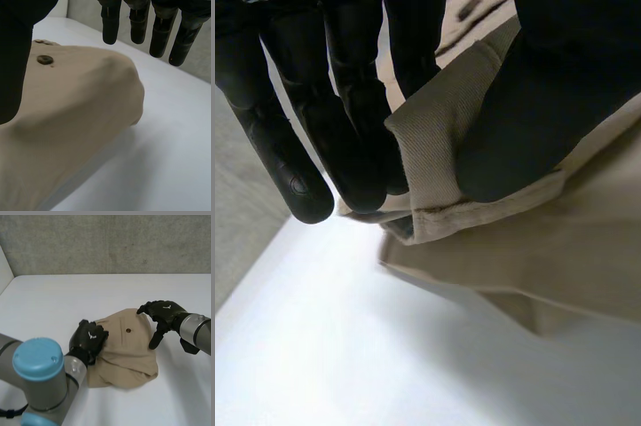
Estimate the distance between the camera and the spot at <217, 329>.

20.7 in

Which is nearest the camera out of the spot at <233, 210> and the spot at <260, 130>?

the spot at <260, 130>

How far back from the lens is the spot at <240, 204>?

24.3 in

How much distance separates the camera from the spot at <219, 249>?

23.5 in

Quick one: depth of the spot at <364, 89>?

5.4 in

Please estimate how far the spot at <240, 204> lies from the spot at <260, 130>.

22.7 in

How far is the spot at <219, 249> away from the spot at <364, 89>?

23.2 in

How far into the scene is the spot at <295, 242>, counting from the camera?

21.2 in

